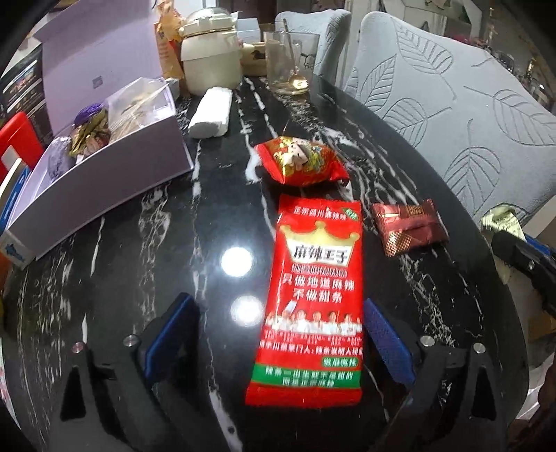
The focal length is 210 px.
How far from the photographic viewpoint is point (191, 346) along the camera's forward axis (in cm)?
10.2

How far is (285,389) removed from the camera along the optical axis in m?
0.083

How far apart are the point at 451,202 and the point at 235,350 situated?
0.240 metres

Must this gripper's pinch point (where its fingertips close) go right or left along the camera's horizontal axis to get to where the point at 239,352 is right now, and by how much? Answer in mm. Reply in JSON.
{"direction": "left", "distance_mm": 20}

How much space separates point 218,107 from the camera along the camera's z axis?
0.219 meters

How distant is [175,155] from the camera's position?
0.159 metres

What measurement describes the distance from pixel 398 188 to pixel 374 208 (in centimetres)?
5.1

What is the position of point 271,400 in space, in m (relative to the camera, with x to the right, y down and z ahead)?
(-0.003, 0.079, 0.080)

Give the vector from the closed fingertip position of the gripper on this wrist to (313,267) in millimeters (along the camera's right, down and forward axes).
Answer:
(21, -17, -11)

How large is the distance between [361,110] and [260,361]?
34.4 cm

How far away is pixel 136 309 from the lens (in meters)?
0.110

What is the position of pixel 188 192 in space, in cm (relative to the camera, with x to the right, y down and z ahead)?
(-7.4, -3.6, 16.5)

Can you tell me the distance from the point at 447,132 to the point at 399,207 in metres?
0.210

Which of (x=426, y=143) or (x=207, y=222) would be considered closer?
(x=207, y=222)

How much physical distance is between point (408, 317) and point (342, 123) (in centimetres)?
23.4

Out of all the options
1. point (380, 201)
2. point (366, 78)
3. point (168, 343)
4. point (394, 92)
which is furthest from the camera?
point (366, 78)

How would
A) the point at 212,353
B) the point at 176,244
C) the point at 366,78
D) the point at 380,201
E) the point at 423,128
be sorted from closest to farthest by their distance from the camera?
the point at 212,353
the point at 176,244
the point at 380,201
the point at 423,128
the point at 366,78

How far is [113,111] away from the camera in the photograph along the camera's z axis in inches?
6.90

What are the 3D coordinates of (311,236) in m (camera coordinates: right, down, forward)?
(0.022, 0.001, 0.131)

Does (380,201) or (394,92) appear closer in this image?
(380,201)

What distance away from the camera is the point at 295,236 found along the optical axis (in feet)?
0.432

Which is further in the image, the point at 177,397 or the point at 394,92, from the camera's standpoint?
the point at 394,92

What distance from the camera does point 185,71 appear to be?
0.822 ft

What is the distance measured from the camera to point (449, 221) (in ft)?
0.507

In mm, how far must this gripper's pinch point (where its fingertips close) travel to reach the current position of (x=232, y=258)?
34

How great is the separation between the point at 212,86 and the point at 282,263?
31.1 centimetres

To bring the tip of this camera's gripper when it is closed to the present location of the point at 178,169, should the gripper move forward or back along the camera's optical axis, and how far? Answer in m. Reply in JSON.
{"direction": "forward", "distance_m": 0.041}
